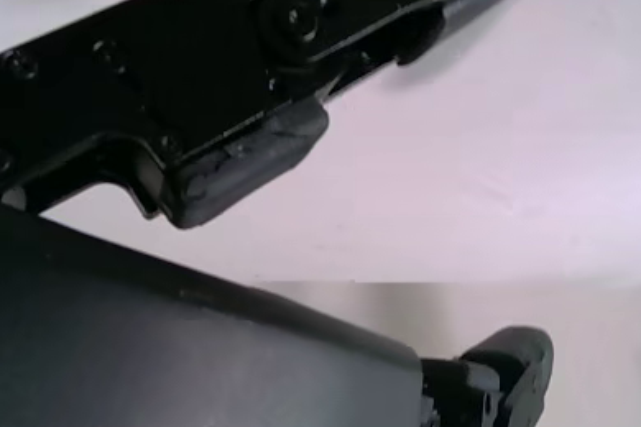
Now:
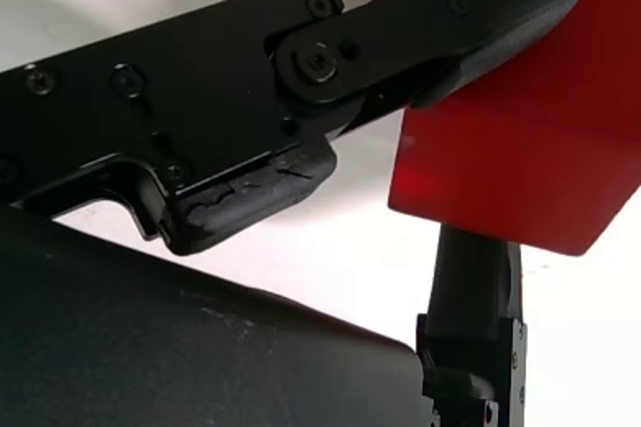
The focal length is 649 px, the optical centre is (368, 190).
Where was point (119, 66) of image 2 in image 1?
on the gripper
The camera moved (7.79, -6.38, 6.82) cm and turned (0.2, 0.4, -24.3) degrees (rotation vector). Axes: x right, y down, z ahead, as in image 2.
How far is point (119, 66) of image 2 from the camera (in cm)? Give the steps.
In image 1: it moves with the camera, so can't triangulate
Depth ≈ 8.0 cm
